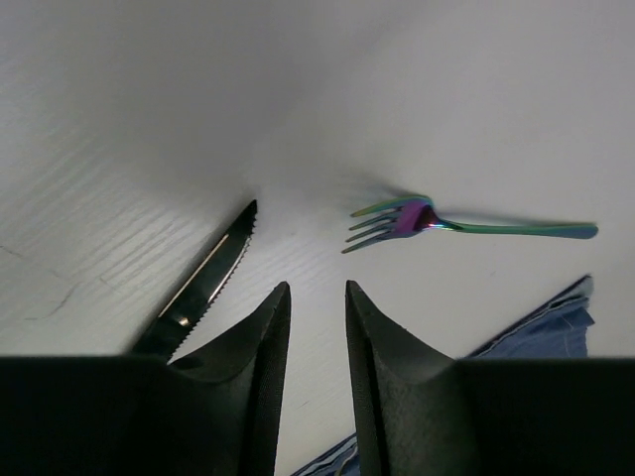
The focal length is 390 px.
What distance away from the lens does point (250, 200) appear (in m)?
0.149

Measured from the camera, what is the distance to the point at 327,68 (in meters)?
0.129

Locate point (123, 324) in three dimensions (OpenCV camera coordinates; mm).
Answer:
(-83, 35, 162)

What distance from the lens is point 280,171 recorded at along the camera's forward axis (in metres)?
0.146

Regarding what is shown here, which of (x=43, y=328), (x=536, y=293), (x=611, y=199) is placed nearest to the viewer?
(x=43, y=328)

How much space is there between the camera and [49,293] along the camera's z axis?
140 mm

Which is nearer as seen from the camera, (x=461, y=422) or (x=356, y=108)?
(x=461, y=422)

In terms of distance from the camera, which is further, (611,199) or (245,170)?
(611,199)

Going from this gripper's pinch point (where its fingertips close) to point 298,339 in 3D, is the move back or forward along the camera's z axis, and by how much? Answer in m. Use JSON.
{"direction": "forward", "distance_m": 0.064}

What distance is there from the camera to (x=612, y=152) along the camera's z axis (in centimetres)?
21.9

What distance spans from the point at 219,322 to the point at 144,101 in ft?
0.344

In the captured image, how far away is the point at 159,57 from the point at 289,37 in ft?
0.128

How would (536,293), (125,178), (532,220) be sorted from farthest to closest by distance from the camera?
(536,293)
(532,220)
(125,178)

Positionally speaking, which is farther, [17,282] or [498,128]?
[498,128]

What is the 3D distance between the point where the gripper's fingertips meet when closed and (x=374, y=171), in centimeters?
5.5

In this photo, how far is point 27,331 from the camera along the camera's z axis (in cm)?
14.6

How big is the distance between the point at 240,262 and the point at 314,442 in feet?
0.670

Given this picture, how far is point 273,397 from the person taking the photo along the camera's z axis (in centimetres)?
9.2

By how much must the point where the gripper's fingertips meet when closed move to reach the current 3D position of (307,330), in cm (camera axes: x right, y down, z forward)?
(-0.6, 3.1, 6.2)

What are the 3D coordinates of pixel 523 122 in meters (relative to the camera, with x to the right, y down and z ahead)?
(0.094, -0.055, 0.178)

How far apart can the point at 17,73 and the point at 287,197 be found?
0.089m

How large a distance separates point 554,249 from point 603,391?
0.872 feet

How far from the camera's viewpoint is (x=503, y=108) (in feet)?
0.554

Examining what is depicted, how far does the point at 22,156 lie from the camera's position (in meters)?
0.111

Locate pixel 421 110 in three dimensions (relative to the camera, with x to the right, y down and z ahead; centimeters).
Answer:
(4.0, -5.2, 15.3)

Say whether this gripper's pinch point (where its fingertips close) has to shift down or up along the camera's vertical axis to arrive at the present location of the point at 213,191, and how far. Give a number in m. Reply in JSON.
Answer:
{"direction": "up", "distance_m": 0.036}

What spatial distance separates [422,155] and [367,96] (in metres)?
0.041
